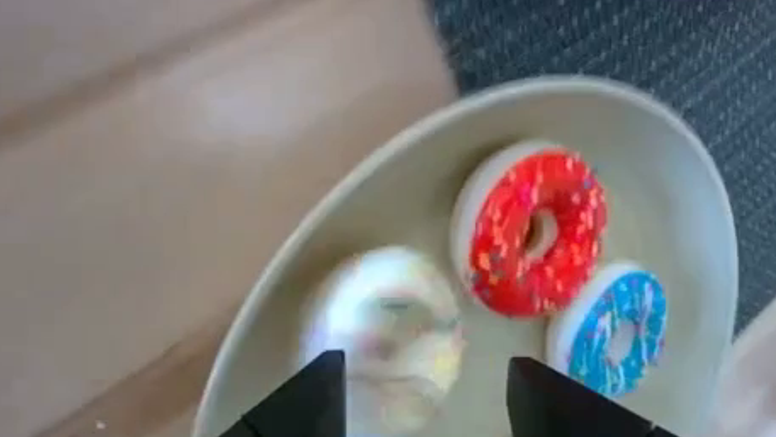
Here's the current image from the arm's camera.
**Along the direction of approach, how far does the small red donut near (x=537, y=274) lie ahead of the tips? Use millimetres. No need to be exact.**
39 millimeters.

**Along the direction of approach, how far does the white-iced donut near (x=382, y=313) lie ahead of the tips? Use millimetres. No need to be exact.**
17 millimeters.

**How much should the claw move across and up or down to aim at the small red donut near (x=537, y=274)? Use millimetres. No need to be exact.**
Right by 29 millimeters and up by 8 millimeters.

